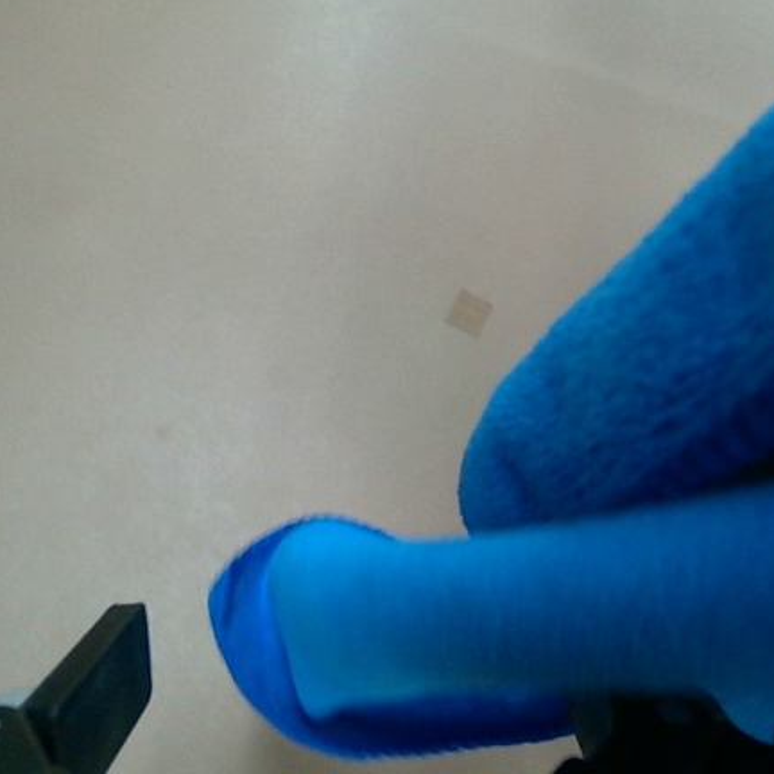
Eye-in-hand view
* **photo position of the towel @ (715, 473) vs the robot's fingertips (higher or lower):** Higher.
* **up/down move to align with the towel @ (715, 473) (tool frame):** Up: 5.0 centimeters.
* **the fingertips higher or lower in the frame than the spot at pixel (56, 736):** Higher.
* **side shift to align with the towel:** Right: 5.7 centimeters.
